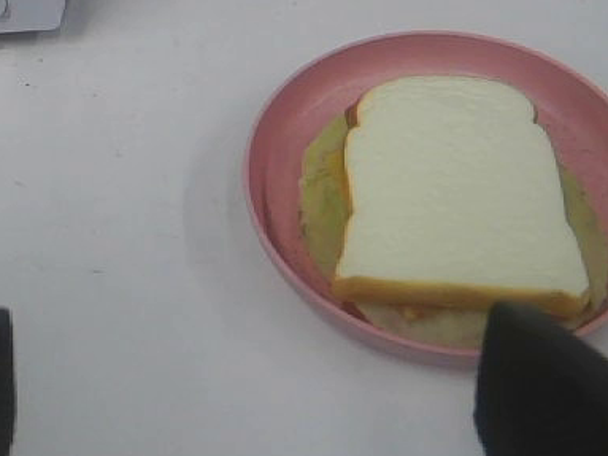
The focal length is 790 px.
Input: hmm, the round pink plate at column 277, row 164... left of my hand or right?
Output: right
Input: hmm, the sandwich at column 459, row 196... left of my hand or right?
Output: right
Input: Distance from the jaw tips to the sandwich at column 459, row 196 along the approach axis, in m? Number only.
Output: 0.237
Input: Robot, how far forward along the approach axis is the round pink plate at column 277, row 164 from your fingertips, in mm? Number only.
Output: 305
